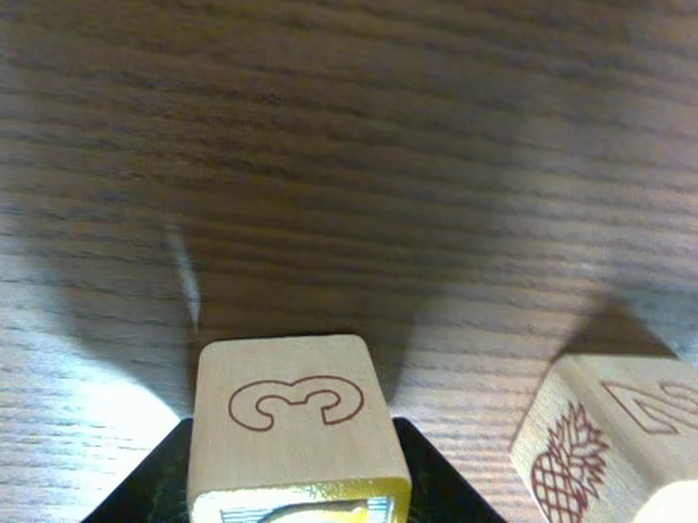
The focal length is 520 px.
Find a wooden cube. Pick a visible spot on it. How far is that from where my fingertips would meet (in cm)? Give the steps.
Where the fingertips would meet: pixel (282, 449), depth ≈ 9.5 cm
Wooden cube: pixel (300, 479), depth ≈ 6.6 cm
Ahead = object depth - fingertip depth = 6.6 - 9.5 = -2.9 cm
Right of the fingertips ≈ 0.3 cm
Down from the fingertips ≈ -0.6 cm
Straight-line distance = √(ahead² + right² + down²) = √((-2.9)² + 0.3² + (-0.6)²) = 3.0 cm
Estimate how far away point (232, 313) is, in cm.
8.8
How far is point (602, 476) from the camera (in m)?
0.085
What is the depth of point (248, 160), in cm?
7.5
